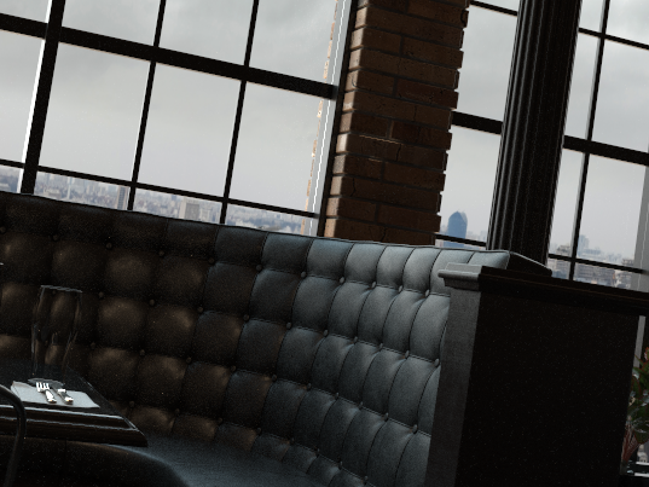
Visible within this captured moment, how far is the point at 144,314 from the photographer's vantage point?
3.65 m

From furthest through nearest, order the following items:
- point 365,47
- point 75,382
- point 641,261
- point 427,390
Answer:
point 641,261 > point 365,47 > point 427,390 > point 75,382

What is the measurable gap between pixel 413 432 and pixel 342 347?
1.92 ft

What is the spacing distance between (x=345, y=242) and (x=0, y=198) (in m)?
1.18

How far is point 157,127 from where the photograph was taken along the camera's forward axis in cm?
434

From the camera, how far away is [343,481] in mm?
2939

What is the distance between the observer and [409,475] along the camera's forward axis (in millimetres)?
2634

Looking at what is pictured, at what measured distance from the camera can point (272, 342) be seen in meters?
3.50

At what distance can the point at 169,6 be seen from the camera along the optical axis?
14.3 ft

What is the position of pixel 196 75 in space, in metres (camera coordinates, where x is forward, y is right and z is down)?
(4.39, -0.53, -0.69)

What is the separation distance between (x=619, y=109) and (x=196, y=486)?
3231 millimetres

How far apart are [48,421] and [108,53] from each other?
2572mm

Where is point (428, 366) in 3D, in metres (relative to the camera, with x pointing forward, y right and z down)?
(2.76, 0.26, 0.31)

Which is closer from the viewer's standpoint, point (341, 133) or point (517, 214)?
point (517, 214)

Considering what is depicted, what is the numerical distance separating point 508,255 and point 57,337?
108cm

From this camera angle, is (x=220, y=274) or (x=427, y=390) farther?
(x=220, y=274)

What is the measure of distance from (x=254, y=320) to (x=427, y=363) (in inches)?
36.9

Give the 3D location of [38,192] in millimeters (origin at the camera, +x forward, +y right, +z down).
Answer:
(4171, -1124, -199)

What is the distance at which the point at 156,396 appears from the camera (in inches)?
141

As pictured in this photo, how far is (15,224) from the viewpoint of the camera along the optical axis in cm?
359

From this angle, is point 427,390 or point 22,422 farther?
point 427,390

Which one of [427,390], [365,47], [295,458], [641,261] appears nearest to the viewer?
[427,390]

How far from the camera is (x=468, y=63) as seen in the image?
15.9 ft
